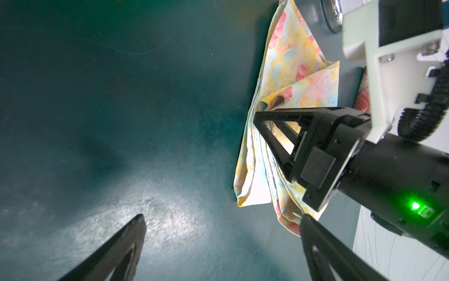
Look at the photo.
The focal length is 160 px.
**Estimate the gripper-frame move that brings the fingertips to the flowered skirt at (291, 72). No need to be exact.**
4 inches right, 2 inches up and 7 inches forward

